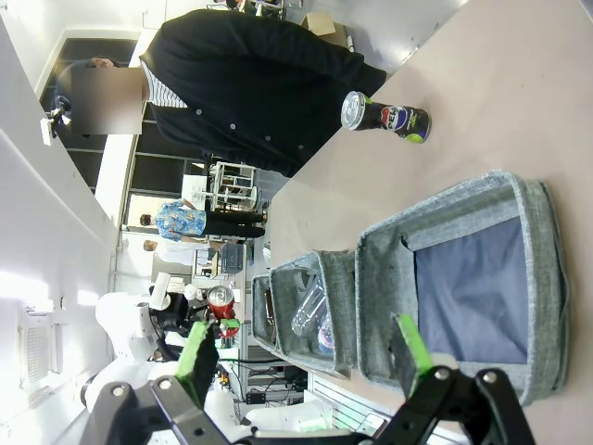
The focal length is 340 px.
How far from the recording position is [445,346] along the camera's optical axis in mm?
399

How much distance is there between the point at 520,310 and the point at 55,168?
354.2 centimetres

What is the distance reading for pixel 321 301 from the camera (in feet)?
2.558

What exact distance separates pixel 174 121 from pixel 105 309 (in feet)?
1.729

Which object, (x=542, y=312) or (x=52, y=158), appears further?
(x=52, y=158)

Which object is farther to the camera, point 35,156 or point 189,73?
point 35,156

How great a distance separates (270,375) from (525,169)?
245.5cm

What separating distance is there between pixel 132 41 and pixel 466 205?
529.3 cm

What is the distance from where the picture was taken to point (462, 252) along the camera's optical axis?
15.31 inches

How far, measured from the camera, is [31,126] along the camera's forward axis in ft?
6.608

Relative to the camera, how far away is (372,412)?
0.753 metres

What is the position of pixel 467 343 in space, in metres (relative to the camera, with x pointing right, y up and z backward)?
(0.214, -0.143, -0.365)

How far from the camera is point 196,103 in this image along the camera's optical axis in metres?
0.788

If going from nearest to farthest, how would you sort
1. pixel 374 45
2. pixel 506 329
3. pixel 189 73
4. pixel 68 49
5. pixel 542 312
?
pixel 542 312 → pixel 506 329 → pixel 189 73 → pixel 374 45 → pixel 68 49

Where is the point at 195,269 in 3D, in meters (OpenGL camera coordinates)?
(-1.741, -0.669, -5.479)

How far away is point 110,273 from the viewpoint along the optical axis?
4883mm

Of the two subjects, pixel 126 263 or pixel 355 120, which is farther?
pixel 126 263

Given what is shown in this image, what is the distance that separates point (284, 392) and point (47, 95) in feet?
14.934

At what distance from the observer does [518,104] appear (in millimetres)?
310

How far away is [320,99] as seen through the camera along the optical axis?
82.8 centimetres

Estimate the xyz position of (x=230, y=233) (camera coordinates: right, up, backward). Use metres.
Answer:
(-1.037, -0.048, -5.097)

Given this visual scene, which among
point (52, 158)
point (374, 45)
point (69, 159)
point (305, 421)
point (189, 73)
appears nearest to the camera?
point (189, 73)

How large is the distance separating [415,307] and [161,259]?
5494mm
